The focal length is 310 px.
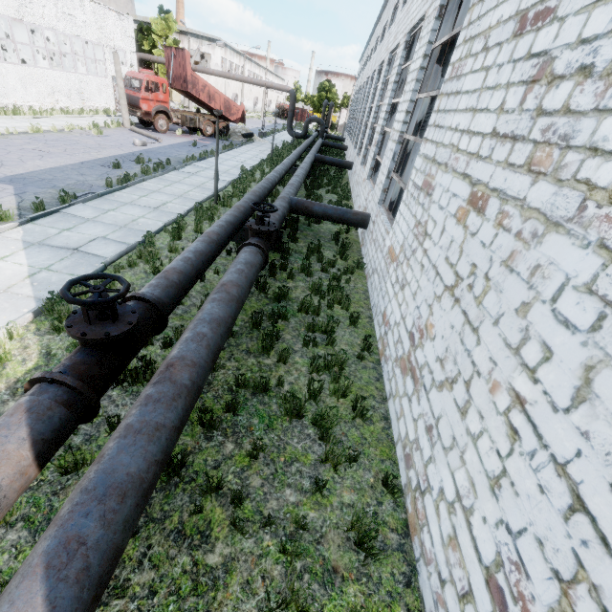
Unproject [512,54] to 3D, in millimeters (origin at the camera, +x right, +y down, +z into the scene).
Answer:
(2482, -3023, 3686)

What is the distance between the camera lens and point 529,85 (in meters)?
3.22

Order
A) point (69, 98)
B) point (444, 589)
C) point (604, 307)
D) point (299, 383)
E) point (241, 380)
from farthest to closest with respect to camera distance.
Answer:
point (69, 98)
point (299, 383)
point (241, 380)
point (444, 589)
point (604, 307)

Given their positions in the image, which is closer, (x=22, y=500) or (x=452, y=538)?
(x=452, y=538)

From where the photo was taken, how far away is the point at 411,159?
991 cm

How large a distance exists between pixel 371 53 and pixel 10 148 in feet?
97.7

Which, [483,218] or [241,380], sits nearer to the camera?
[483,218]

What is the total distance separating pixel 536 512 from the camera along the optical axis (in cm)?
213

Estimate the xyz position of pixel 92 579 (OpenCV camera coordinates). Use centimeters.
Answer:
(-145, 185, 208)

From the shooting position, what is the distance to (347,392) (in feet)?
17.3

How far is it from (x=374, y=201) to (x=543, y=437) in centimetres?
985

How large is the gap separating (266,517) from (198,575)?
2.74 ft

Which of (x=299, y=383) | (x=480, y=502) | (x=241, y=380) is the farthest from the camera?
(x=299, y=383)

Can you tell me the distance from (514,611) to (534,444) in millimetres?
1143

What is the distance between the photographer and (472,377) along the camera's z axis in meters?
3.16

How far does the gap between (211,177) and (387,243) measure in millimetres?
12189

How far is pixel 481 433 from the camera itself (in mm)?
2852

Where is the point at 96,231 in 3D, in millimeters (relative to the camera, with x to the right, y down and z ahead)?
(-5981, -2112, 8719)

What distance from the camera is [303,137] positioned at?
34969 mm

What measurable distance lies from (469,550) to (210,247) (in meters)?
6.18

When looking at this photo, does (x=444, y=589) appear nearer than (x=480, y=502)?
No

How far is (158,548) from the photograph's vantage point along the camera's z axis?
3.19 meters

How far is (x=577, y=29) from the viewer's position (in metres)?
2.70
